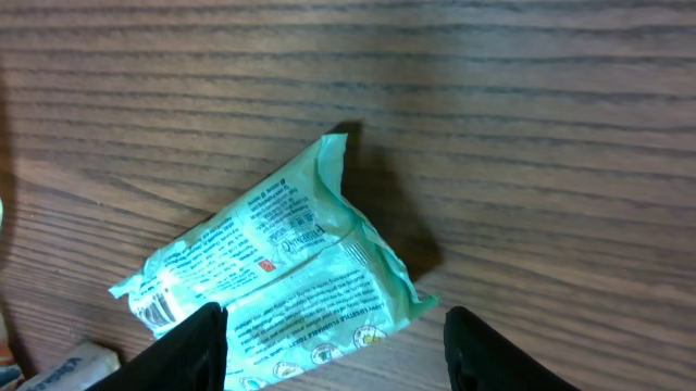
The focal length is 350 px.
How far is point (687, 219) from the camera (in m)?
0.125
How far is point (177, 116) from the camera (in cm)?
14.1
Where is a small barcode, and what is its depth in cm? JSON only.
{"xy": [156, 314], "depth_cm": 14.2}
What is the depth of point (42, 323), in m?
0.189
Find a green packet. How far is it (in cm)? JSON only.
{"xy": [288, 259], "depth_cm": 12.4}
